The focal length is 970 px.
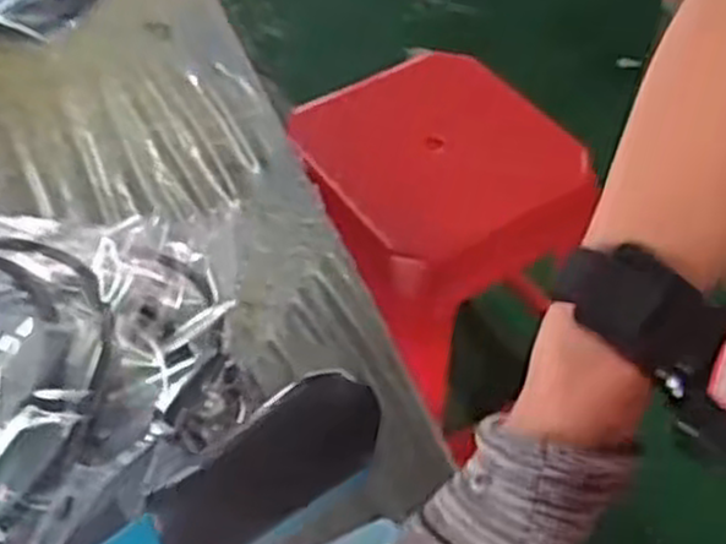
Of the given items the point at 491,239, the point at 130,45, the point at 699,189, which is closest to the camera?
the point at 699,189

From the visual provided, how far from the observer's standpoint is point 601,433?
0.367 m

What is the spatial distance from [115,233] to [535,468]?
1.439ft

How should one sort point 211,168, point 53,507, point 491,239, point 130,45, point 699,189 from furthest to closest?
point 491,239 > point 130,45 > point 211,168 > point 53,507 > point 699,189

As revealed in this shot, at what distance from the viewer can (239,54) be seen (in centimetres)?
92.4

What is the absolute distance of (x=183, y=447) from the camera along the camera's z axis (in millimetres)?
580

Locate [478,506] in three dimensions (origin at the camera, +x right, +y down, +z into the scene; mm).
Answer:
(41, 83, 355)

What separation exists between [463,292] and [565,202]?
163 millimetres

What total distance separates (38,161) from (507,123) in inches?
23.20

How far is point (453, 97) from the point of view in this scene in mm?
1167

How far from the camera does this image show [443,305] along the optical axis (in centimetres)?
105.6

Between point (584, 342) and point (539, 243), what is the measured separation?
746mm

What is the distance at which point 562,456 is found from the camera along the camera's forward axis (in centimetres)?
34.8

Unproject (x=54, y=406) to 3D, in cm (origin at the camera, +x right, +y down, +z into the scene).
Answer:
(-18.4, 8.0, 57.6)

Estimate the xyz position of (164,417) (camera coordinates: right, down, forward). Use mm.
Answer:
(-120, 87, 587)

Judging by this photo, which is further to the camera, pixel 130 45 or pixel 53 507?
pixel 130 45

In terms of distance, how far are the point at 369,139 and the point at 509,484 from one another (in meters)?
0.804

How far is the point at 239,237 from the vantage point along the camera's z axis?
74.4 cm

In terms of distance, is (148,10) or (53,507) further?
(148,10)

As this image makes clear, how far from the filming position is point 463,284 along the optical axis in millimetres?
1069

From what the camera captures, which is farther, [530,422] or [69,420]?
[69,420]

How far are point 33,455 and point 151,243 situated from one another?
19.9cm

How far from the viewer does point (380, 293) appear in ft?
3.428
